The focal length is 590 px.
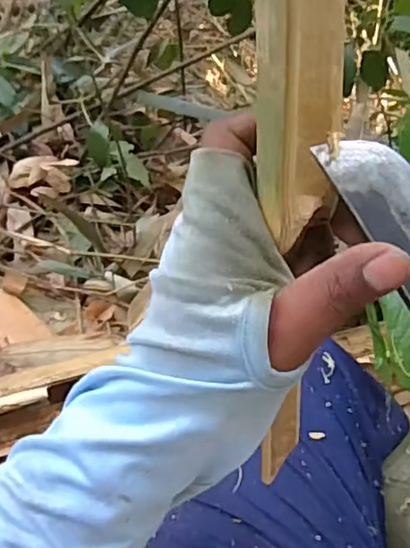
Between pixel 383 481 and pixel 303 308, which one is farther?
pixel 383 481

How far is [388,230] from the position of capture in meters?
0.226

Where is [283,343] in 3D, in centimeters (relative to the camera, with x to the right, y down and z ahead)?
(2.9, 2.5, 21.5)

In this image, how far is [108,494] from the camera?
25.1cm

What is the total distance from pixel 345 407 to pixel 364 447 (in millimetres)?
42

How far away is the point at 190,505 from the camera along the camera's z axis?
0.524 m

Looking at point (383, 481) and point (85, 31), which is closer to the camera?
point (383, 481)

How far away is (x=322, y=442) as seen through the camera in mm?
539

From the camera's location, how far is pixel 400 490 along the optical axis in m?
0.580

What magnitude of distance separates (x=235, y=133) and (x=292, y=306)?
7.3cm

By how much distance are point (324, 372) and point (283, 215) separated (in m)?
0.391

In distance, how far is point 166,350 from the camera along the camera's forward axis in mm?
231

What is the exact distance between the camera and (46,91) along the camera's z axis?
0.903 meters

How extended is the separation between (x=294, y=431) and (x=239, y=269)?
5.24 inches

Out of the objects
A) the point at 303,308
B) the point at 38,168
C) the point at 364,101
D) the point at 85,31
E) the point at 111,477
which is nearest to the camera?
the point at 303,308

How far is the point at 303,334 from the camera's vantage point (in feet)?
0.702

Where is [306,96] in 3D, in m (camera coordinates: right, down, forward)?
(0.040, -0.070, 0.225)

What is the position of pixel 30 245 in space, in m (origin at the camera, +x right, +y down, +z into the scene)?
(-0.226, -0.040, 0.798)

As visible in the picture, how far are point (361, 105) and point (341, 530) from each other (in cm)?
82.2

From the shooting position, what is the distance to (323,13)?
0.209m

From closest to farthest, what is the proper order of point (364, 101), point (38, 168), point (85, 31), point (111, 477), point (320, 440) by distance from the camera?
point (111, 477)
point (320, 440)
point (38, 168)
point (85, 31)
point (364, 101)

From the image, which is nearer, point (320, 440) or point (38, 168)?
point (320, 440)

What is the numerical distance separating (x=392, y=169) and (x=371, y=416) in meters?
0.410
